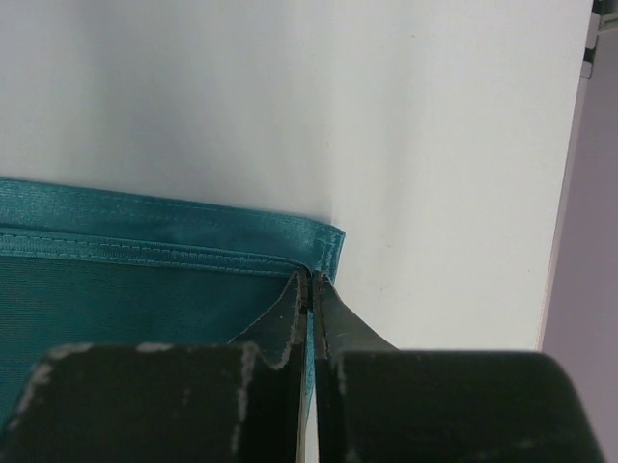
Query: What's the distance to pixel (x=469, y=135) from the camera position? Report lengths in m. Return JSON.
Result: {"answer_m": 0.188}
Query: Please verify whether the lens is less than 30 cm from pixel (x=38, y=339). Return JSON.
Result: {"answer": true}
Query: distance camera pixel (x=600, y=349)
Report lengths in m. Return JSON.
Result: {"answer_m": 0.286}
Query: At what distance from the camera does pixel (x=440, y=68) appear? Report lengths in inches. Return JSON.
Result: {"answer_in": 6.8}
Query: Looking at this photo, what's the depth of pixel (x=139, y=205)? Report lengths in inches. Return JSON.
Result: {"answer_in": 4.9}
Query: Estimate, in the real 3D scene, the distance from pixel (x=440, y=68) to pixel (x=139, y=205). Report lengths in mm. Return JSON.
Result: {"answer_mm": 142}
